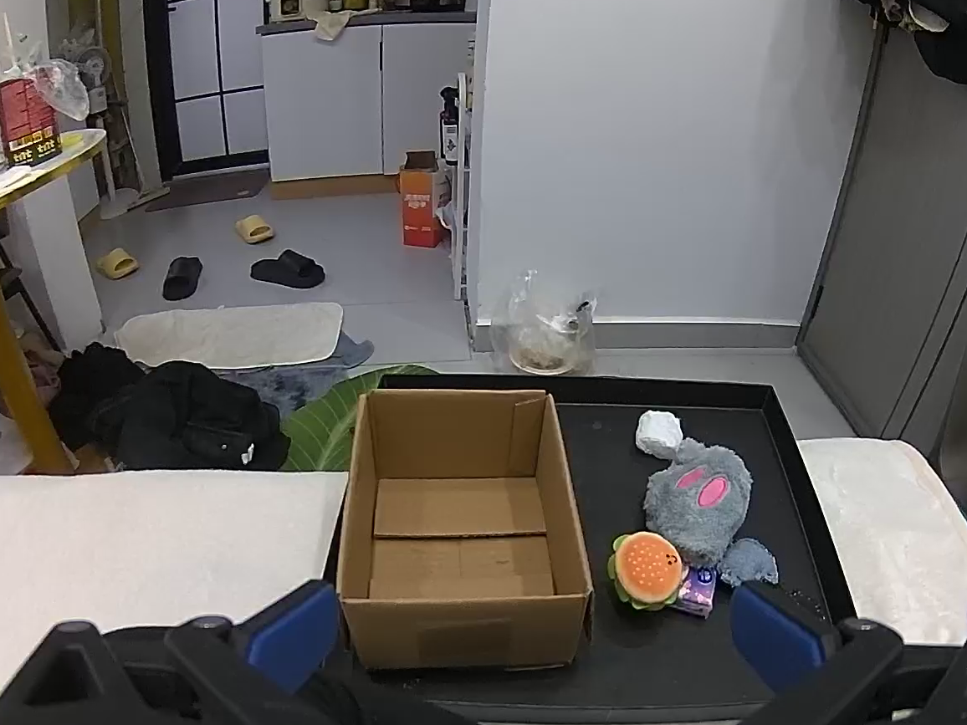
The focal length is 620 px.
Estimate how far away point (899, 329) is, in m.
1.171
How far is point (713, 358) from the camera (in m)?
1.518
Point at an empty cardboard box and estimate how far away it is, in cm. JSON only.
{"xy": [464, 525], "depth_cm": 47.5}
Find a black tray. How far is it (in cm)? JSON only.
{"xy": [786, 467], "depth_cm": 54.7}
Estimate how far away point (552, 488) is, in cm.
44.6
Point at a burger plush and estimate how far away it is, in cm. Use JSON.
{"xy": [647, 568], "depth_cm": 41.0}
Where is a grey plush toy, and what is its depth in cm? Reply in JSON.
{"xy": [700, 499], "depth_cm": 44.8}
